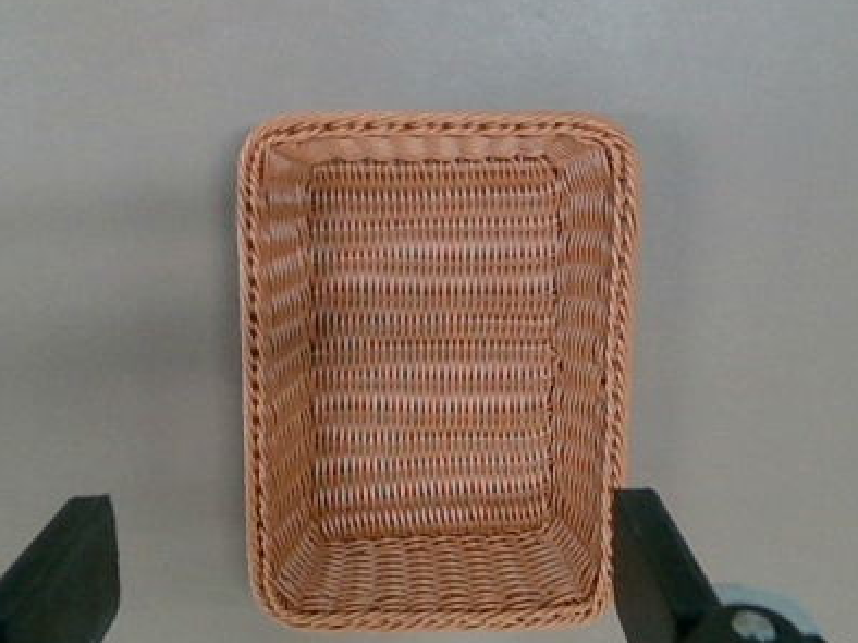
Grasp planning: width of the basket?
Close to 24.3 cm.
